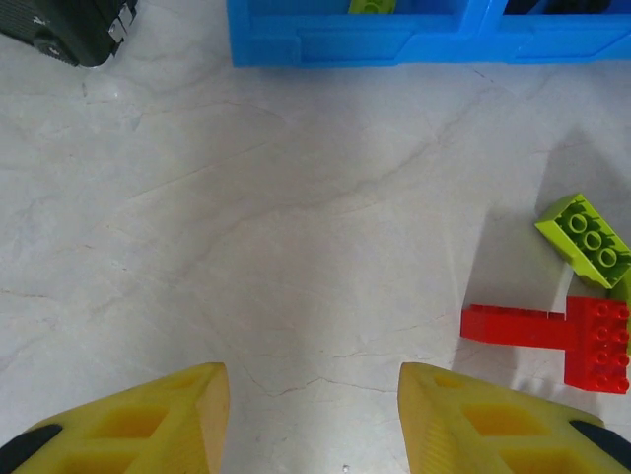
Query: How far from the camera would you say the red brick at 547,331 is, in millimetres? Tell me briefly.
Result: The distance between the lens and the red brick at 547,331 is 248 mm.
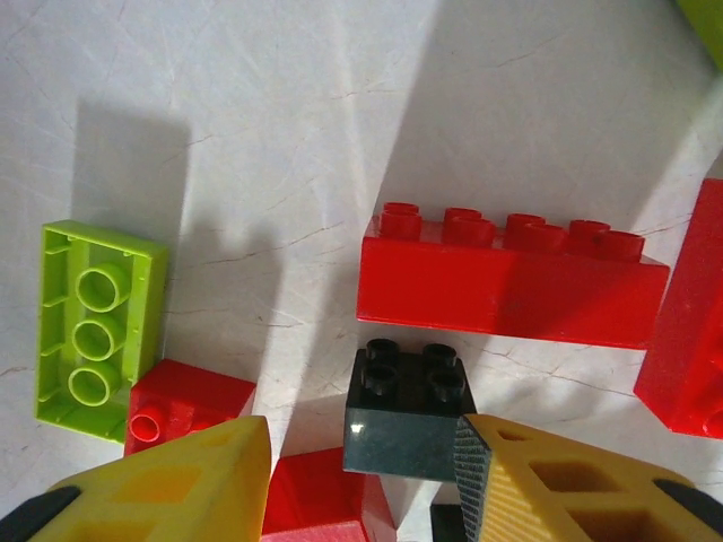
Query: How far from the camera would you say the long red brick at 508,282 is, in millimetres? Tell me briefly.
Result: The distance between the lens and the long red brick at 508,282 is 93 mm.
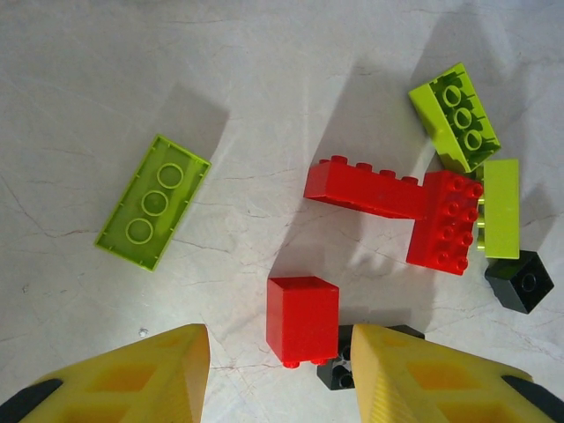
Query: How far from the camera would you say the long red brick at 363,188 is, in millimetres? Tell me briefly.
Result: The distance between the lens and the long red brick at 363,188 is 188 mm.
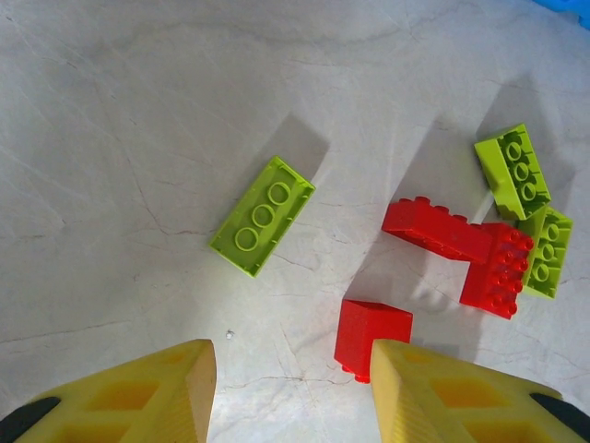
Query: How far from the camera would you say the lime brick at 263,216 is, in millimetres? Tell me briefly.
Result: The distance between the lens and the lime brick at 263,216 is 204 mm.
